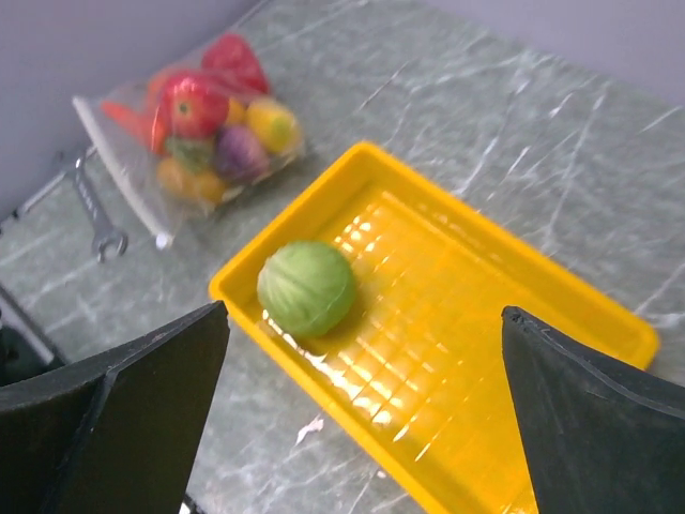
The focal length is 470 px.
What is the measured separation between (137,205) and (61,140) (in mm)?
270

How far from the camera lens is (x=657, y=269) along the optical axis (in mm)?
470

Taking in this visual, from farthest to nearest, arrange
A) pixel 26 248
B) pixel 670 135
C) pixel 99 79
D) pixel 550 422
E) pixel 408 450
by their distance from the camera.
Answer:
pixel 99 79, pixel 26 248, pixel 670 135, pixel 408 450, pixel 550 422

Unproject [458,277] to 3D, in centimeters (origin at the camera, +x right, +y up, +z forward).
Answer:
(13.0, -2.3, 50.8)

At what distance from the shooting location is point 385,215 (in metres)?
0.561

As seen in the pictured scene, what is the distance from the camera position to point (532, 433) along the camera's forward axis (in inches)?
4.43

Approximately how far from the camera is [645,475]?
6.3 cm

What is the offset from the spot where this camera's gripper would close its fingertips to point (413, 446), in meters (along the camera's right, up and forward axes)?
(0.063, -0.164, 0.295)

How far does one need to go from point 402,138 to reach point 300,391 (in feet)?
1.126

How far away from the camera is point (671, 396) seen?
0.073m

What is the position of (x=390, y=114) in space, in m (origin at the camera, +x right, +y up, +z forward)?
(0.066, 0.196, 0.633)

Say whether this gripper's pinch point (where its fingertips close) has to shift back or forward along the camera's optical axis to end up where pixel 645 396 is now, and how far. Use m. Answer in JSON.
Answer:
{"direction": "back", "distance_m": 0.077}

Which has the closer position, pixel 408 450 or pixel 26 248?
pixel 408 450

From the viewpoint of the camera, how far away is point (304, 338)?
51.0 cm

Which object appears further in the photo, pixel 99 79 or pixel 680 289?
pixel 99 79

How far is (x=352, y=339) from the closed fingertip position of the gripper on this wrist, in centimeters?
35.9

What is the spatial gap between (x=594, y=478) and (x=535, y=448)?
32 mm

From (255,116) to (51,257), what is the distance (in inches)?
13.07

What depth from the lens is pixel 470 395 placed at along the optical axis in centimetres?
45.3

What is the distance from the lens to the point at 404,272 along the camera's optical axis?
1.718 ft

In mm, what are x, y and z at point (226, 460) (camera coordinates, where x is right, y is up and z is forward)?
(-115, -204, 474)

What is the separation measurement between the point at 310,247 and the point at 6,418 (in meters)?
0.406

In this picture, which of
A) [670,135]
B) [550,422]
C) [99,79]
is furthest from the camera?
[99,79]

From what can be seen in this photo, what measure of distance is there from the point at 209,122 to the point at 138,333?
25.7 centimetres

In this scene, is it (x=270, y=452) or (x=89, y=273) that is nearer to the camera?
(x=270, y=452)

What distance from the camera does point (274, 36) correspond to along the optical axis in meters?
0.748

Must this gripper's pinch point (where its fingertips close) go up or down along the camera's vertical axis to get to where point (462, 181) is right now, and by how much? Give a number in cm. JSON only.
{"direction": "up", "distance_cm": 11.1}
